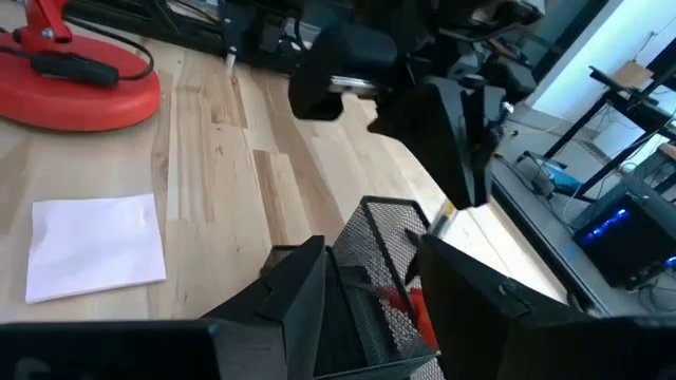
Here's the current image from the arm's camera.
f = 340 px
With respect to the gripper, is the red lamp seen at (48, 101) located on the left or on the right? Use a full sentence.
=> Horizontally, the red lamp seen at (48, 101) is offset from the gripper to the left.
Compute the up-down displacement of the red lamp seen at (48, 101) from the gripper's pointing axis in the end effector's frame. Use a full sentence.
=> From the hand camera's perspective, the red lamp seen at (48, 101) is offset from the gripper centerline by 2.5 cm up.
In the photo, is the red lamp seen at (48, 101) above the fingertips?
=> Yes.
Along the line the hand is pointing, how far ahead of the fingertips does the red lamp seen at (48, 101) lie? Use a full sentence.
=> Depth-wise, along the approach, the red lamp seen at (48, 101) lies in front of the fingers by 19.6 cm.
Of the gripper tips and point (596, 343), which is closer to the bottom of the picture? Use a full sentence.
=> Point (596, 343) is nearer the bottom of the picture than the gripper tips.
